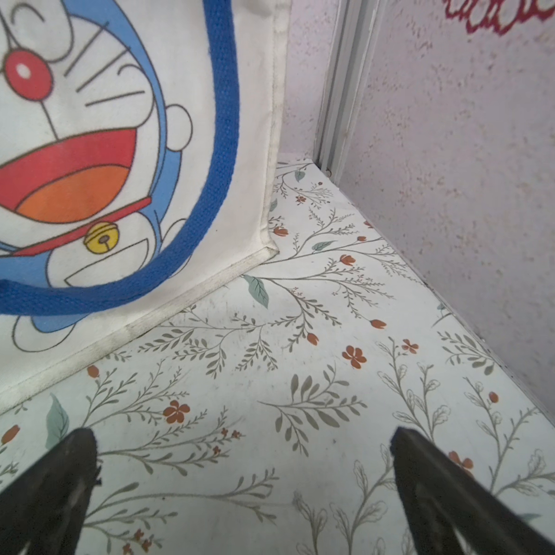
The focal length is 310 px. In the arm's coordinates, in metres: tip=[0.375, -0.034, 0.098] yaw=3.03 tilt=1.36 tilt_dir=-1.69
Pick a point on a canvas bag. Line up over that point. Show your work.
Canvas bag: pixel (41, 147)
Spot straight below the gripper: (243, 537)
Gap right in the picture ≈ -0.095 m
Gap up in the picture ≈ 0.098 m
Picture right, in the arm's axes = (cos(yaw), sin(yaw)) = (cos(3.03), sin(3.03)) = (-0.994, 0.111)
Picture up, in the arm's axes = (-sin(yaw), cos(yaw)) = (-0.111, -0.994)
Move = gap right × picture right + gap up × picture up = -0.095 × (-0.994, 0.111) + 0.098 × (-0.111, -0.994) = (0.084, -0.108) m
Goal = tip + move = (0.375, -0.034) + (0.084, -0.108) = (0.459, -0.142) m
Length of the move = √(0.084² + (-0.108)²) = 0.137 m
Already lined up (within 0.02 m)? 0.137 ≥ 0.02, so no
